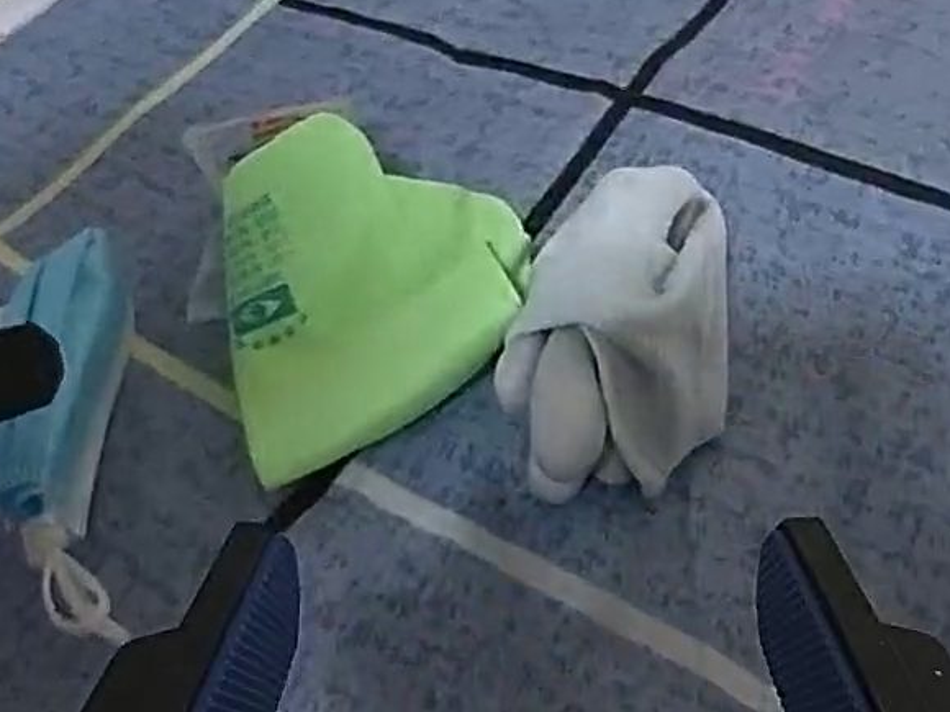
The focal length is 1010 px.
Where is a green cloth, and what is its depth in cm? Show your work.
Location: (364, 280)
Endpoints: (231, 337), (498, 198)
Apparent size = sqrt((498 - 231)**2 + (337 - 198)**2) = 301 px
Physical size ~ 8.7 cm
Depth = focal length * physical size / apparent size = 1010 * 8.7 / 301 = 29.2 cm
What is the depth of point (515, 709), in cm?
20.4
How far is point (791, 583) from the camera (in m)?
0.105
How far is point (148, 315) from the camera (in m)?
0.289
